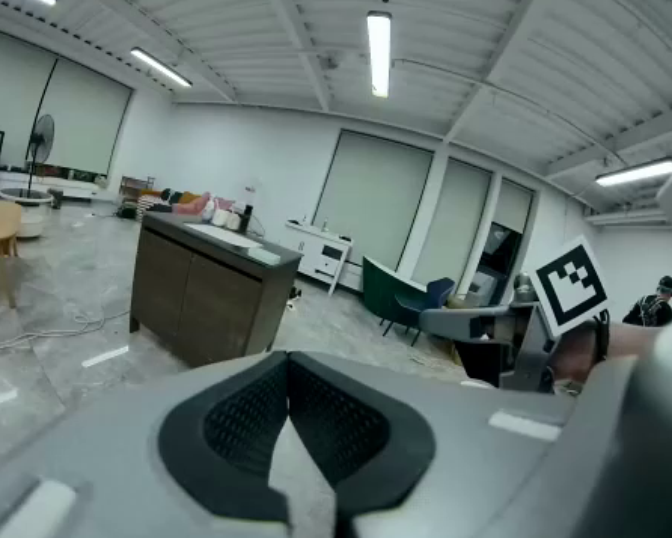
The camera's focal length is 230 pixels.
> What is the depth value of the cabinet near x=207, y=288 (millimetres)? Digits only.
894
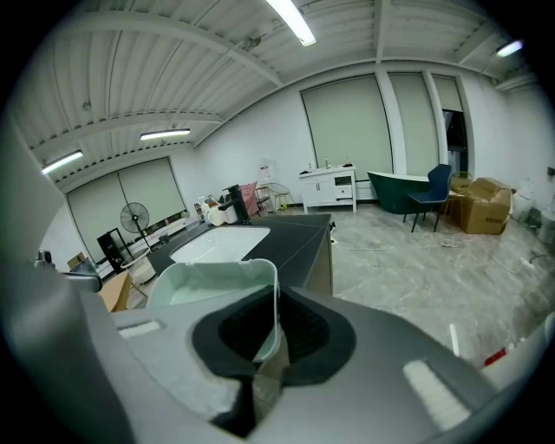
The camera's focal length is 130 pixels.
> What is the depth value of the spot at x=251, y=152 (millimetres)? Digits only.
3211
